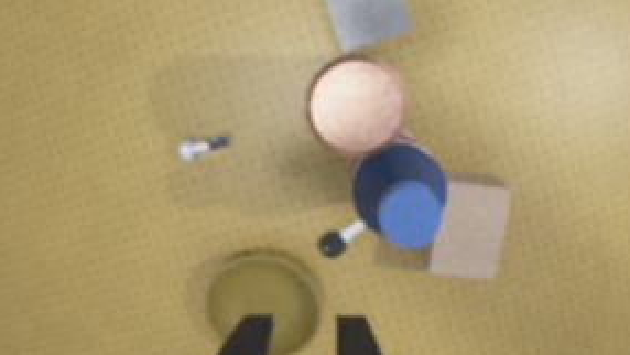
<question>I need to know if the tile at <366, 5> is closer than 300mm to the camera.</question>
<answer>No</answer>
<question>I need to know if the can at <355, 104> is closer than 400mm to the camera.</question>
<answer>Yes</answer>
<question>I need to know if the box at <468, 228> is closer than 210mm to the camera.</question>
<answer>No</answer>
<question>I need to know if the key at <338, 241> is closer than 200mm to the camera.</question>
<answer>No</answer>
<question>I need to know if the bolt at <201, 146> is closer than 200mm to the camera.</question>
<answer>No</answer>
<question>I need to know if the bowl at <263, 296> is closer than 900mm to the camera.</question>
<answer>Yes</answer>
